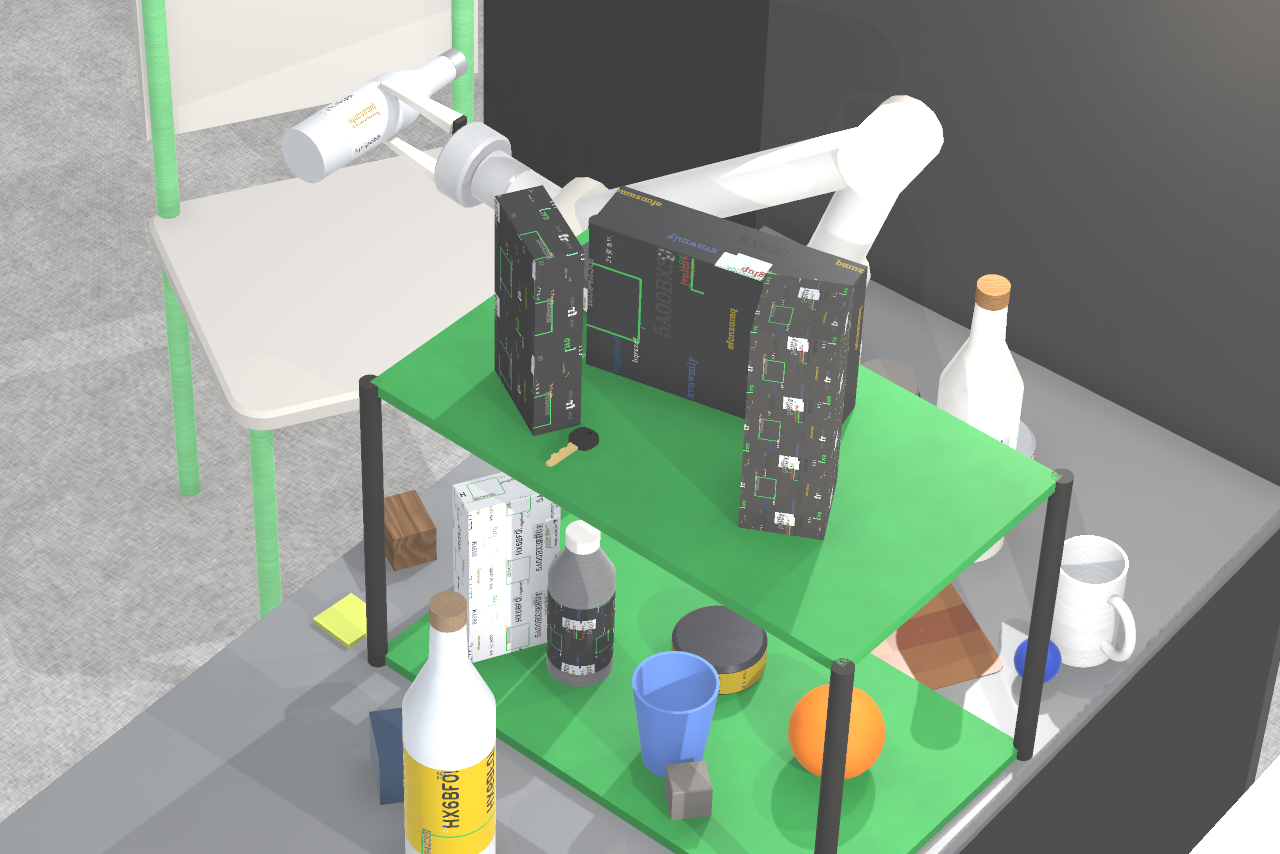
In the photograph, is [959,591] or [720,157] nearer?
[959,591]

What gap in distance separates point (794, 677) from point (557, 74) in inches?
58.16

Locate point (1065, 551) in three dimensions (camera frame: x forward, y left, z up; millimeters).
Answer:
(3161, -380, -111)

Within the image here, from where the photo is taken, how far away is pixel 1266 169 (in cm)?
317.6

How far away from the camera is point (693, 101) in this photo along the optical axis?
14.124 feet

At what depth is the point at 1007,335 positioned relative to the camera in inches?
137.85

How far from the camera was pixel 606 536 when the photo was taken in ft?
10.744

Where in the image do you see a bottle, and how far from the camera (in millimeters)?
(581,609), 3065 millimeters

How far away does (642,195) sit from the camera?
289.8 centimetres

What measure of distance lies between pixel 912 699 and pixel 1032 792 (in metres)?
0.759

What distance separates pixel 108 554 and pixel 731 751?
1644 mm

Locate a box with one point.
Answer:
[503, 562]

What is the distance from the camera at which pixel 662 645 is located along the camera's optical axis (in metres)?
3.170

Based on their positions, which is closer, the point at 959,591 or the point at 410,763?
the point at 410,763

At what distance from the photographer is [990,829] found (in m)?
3.929

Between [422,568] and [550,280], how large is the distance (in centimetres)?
53.4

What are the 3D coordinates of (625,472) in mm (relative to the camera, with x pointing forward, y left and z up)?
(2869, 12, -37)

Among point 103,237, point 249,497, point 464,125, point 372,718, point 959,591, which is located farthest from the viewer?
point 103,237

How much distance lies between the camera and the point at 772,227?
364.1 centimetres
